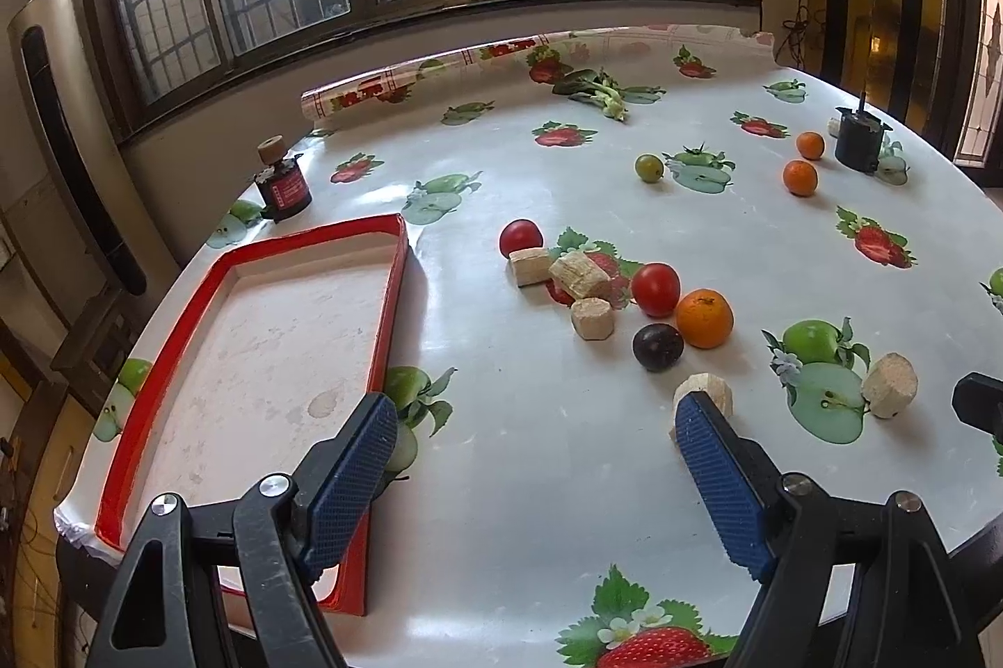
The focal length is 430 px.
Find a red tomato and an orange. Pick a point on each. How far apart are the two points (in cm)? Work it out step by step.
Red tomato: pixel (654, 286), depth ~ 25.5 cm
Orange: pixel (704, 320), depth ~ 22.9 cm
Offset in the image plane ~ 3.0 cm
Depth offset = 25.5 - 22.9 = 2.6 cm
Total distance = sqrt(offset in the image plane**2 + depth offset**2) = sqrt(3.0**2 + 2.6**2) = 4.0 cm
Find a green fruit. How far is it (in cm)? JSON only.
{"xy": [813, 339], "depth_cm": 23.3}
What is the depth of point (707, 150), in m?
0.44
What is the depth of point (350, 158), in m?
0.55
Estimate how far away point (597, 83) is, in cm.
56.0
